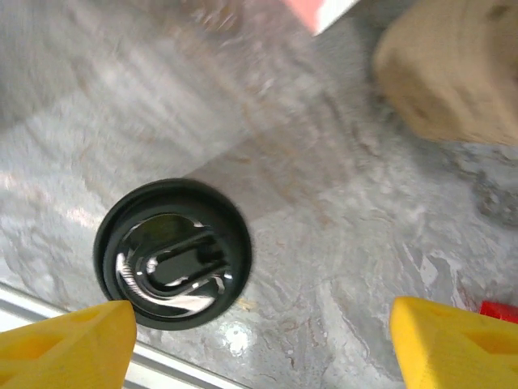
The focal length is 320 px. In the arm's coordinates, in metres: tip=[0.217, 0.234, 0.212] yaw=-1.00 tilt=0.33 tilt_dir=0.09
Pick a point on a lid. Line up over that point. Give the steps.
Lid: pixel (171, 254)
Going straight down, the gripper lands at: (239, 239)
Offset right in the image ≈ -0.036 m
Offset up in the image ≈ -0.006 m
Image right, in the arm's axes = (cos(yaw), sin(yaw)) = (cos(-1.00), sin(-1.00)) = (0.540, -0.841)
Image up, in the arm's axes = (-sin(yaw), cos(yaw)) = (0.841, 0.540)
Move = offset right · image right + offset up · image up = -0.036 · (0.540, -0.841) + (-0.006) · (0.841, 0.540) = (-0.024, 0.027) m
Goal = tip + move = (0.217, 0.234) + (-0.024, 0.027) = (0.193, 0.261) m
Distance to move = √((-0.024)² + 0.027²) = 0.036 m
Lined up to begin with (within 0.02 m)? 0.036 ≥ 0.02, so no
